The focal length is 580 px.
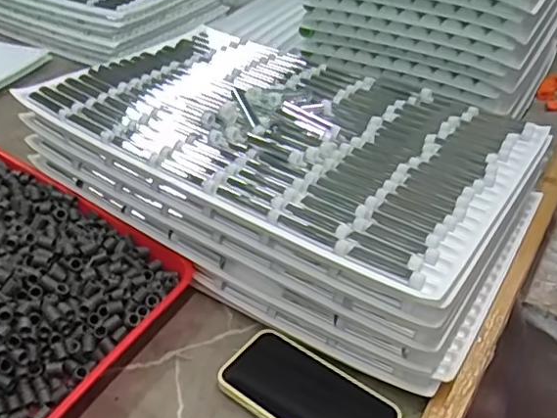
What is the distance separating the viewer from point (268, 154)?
22.27 inches

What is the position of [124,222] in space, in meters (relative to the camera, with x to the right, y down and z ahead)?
(-0.161, 0.014, 0.607)

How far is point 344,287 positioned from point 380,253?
0.138 feet

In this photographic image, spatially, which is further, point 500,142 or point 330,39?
point 330,39

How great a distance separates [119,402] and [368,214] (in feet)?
0.881

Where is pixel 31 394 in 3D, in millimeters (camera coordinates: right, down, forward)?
(-207, 156, 486)

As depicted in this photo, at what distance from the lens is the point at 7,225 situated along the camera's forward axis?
22.21 inches

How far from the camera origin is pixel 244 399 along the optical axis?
0.487 meters

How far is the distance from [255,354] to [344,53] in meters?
0.463

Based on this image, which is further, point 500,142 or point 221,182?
point 500,142

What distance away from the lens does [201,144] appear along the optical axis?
1.886ft

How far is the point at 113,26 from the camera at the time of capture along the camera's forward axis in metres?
1.000

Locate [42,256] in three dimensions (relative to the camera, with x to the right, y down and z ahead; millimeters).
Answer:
(-222, 45, 544)

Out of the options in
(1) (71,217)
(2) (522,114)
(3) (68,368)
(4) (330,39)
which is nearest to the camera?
(3) (68,368)

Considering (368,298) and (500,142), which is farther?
(500,142)

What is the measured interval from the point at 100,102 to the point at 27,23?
588 mm

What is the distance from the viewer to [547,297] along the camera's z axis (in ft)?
2.922

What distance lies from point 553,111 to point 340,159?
21.82 inches

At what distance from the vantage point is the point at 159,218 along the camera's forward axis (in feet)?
1.897

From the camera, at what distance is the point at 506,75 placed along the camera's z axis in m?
0.735

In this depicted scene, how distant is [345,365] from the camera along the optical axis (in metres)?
0.515

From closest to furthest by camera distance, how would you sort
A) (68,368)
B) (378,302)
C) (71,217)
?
(378,302) → (68,368) → (71,217)

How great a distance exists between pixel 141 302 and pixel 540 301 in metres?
0.640
